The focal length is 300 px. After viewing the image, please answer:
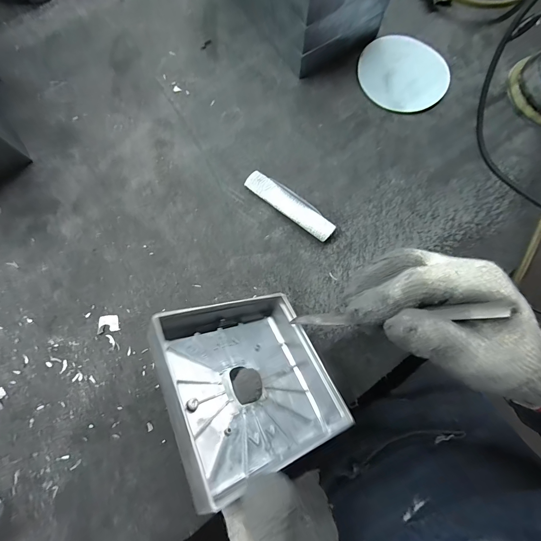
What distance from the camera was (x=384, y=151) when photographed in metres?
0.38

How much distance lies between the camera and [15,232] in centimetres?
34.7

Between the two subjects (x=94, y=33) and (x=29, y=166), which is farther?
(x=94, y=33)

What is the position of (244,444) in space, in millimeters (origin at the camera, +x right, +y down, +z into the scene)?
(-20, 135, 232)

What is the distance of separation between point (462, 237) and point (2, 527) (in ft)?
1.83

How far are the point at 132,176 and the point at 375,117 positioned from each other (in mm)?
313

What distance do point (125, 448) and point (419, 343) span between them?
29.6 centimetres

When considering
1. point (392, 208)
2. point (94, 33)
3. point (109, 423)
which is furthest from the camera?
point (94, 33)

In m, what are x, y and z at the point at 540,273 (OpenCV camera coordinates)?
(1.083, 0.012, 1.201)

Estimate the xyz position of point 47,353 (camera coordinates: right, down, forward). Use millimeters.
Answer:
(-236, 88, 318)

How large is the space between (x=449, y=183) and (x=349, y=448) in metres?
0.34

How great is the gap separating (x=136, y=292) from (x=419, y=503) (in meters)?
0.35

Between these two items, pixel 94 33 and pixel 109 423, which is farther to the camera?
pixel 94 33

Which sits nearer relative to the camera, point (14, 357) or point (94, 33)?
point (14, 357)

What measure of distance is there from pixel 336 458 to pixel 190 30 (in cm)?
57.8

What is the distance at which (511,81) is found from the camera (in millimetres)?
398

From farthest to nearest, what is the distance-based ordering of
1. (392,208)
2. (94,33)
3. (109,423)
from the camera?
(94,33) > (392,208) > (109,423)

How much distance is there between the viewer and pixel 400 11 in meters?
0.43

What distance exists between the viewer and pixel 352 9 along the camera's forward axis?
1.155 ft

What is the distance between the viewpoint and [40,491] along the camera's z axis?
0.29 m

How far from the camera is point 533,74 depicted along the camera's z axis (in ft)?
1.23

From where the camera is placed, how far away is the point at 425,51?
0.40 m

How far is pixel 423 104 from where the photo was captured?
1.261 ft
